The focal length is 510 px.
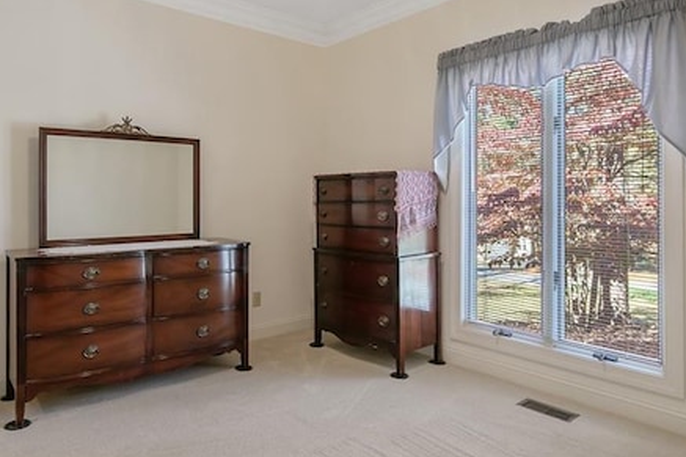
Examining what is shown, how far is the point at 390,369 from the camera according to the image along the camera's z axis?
342cm

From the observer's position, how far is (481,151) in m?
3.38

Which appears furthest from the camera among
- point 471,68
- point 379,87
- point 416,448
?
point 379,87

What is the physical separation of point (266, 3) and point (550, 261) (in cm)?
273

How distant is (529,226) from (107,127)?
275 cm

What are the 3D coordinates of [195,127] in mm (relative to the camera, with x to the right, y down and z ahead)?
(-1092, -742, 3668)

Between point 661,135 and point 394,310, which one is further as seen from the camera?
point 394,310

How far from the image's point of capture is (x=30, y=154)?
2.95 m

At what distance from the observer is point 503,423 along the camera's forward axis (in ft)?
8.67

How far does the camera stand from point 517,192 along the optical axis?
3.22m

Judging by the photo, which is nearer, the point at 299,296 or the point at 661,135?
the point at 661,135

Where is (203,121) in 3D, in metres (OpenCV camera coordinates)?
(-1.05, -0.80, 3.71)

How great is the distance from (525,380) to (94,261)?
2577 millimetres

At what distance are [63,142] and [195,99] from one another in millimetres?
1005

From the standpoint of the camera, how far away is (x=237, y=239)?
3.92m

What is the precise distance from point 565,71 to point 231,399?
8.59ft

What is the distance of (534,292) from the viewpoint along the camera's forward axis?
3.17 metres

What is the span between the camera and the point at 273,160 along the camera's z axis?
4163 millimetres

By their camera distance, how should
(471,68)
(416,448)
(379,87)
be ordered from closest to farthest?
(416,448)
(471,68)
(379,87)

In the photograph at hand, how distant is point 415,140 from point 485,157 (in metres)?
0.58

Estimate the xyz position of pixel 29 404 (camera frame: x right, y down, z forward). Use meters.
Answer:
(-1.74, 0.97, 2.76)

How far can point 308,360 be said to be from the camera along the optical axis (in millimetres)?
3580

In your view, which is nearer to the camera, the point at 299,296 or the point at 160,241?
the point at 160,241
